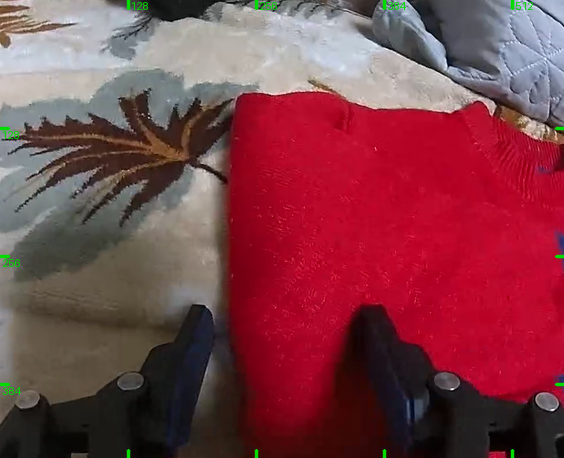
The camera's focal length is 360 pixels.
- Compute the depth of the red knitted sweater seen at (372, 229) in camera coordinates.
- 12.5 centimetres
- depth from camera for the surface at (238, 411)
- 9.7 centimetres
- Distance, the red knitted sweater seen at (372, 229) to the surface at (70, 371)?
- 11.1 centimetres
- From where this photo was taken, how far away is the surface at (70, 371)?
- 8.7 centimetres
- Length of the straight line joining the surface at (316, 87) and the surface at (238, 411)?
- 16.5 centimetres
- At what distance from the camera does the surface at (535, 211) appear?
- 15.9 centimetres
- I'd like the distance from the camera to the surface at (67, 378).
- 8.6 centimetres
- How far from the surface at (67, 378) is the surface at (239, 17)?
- 23.5 centimetres
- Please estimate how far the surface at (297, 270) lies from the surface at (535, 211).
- 14.4 centimetres
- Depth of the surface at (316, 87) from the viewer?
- 18.7 centimetres
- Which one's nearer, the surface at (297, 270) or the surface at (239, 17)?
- The surface at (297, 270)
